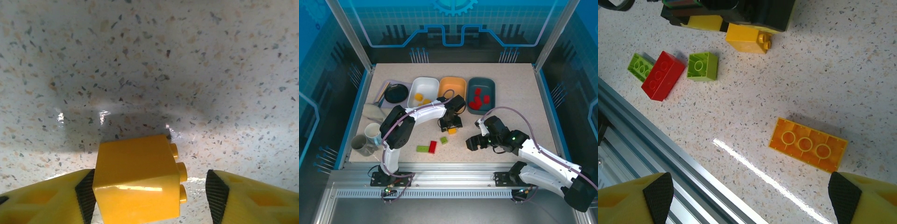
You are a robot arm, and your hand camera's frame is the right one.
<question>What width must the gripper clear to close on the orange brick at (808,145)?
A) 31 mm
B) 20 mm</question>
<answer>A) 31 mm</answer>
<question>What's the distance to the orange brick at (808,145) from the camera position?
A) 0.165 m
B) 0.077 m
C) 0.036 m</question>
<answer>A) 0.165 m</answer>
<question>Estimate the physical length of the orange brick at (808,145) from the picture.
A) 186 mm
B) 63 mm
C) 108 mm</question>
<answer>B) 63 mm</answer>
